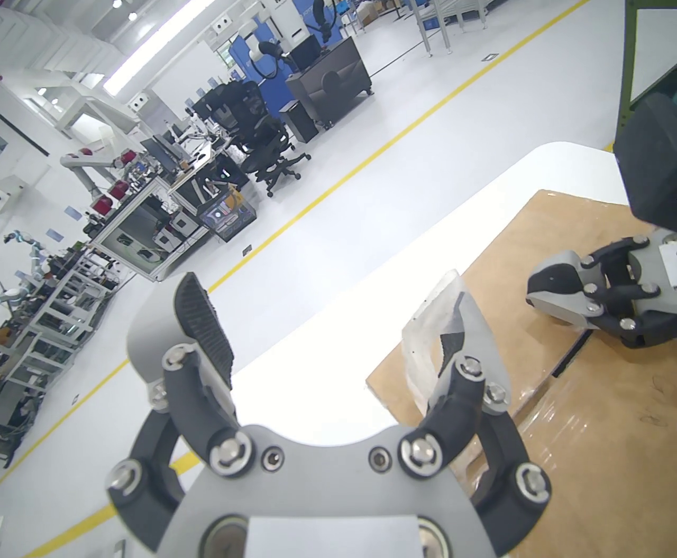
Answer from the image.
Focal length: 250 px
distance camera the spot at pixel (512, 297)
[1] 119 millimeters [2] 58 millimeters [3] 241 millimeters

[3] 241 millimeters

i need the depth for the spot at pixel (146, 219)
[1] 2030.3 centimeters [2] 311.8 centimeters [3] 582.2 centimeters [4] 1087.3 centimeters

[2] 311.8 centimeters

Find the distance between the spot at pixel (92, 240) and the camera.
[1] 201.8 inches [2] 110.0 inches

[2] 110.0 inches

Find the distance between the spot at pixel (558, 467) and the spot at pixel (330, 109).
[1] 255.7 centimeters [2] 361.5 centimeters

[2] 361.5 centimeters

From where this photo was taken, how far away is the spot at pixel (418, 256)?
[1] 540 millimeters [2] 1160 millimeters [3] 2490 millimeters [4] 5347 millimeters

[1] 540 millimeters

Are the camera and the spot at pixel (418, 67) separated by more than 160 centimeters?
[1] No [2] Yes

[2] Yes

